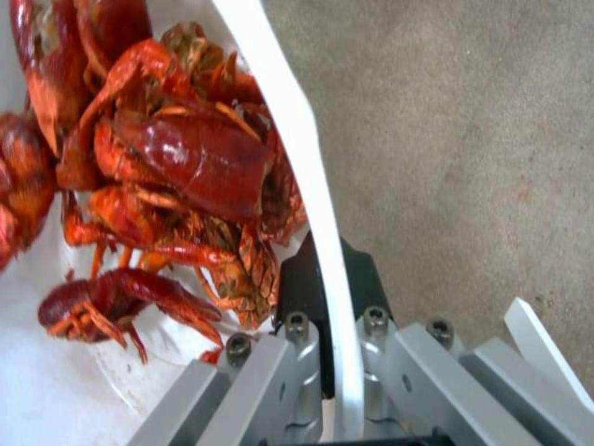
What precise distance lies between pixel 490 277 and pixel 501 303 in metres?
0.047

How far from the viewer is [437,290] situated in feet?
2.142

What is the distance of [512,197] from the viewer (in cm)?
60.4

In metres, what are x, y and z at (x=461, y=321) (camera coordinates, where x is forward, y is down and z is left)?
(0.649, 0.156, -0.355)

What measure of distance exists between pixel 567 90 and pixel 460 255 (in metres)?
0.296

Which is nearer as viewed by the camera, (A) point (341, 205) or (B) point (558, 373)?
(B) point (558, 373)

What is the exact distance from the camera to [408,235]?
0.654 metres

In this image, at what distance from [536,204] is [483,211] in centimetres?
9.6

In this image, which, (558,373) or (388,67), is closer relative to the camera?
(558,373)

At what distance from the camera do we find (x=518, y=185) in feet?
1.966

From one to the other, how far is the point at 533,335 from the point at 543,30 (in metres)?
0.422

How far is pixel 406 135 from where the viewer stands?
63.5cm

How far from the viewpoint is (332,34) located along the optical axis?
2.117 ft

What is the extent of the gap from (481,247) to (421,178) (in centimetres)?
16.0

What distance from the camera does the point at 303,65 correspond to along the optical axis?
0.667m

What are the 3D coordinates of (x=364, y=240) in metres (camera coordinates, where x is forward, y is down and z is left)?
(0.676, 0.026, -0.152)

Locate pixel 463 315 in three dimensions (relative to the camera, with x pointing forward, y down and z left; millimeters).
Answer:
(648, 147, -357)

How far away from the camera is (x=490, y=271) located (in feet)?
2.053

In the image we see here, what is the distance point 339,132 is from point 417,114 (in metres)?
0.162

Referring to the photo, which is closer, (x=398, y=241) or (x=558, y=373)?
(x=558, y=373)

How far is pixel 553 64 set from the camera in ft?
1.849
